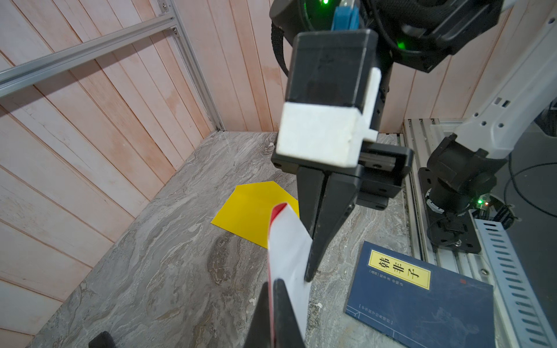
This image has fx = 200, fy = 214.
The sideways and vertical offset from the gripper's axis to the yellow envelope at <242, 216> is 7 centimeters left and 22 centimeters down.
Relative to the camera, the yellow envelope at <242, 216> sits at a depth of 51 centimeters.
